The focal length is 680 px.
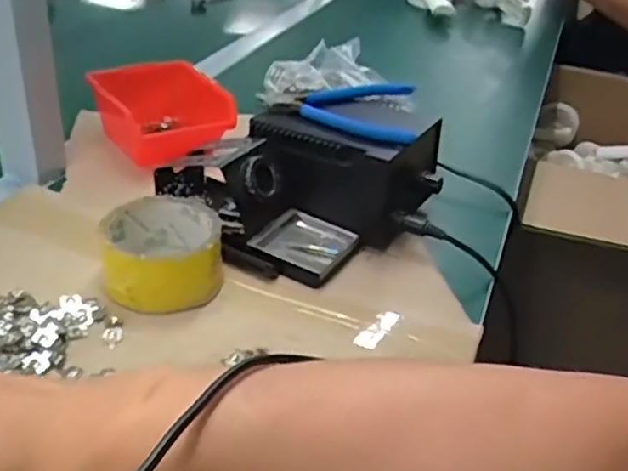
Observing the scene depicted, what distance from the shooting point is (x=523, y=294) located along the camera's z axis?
0.951m

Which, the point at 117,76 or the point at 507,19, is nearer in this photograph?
the point at 117,76

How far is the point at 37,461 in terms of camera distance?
10.49 inches

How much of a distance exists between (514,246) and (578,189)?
0.175 m

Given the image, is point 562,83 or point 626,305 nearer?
point 626,305

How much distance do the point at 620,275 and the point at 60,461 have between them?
80.6cm

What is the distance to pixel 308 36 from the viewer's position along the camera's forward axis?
1.259m

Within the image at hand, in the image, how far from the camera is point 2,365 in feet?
1.369

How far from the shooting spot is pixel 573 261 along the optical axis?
0.886 m

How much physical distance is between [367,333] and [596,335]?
636 millimetres

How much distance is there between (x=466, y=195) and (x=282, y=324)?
0.893 ft

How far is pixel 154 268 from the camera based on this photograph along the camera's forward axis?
18.43 inches

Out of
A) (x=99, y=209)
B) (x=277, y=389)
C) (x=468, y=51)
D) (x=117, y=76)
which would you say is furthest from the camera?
(x=468, y=51)

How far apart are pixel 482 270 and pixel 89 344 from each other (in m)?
0.311

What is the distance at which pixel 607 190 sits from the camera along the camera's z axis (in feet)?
3.164

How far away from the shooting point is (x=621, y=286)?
90.9 centimetres

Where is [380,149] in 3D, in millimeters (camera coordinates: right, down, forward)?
(53, -69, 548)

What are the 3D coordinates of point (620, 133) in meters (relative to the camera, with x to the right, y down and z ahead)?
(0.674, -0.223, 1.506)

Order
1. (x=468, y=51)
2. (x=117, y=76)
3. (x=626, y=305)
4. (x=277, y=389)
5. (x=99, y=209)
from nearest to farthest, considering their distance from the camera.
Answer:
(x=277, y=389), (x=99, y=209), (x=117, y=76), (x=626, y=305), (x=468, y=51)

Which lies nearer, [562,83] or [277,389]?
[277,389]

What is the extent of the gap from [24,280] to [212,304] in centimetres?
13.8

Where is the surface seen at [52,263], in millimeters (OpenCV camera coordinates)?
(-196, 21, 509)

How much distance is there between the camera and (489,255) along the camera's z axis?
69.7cm
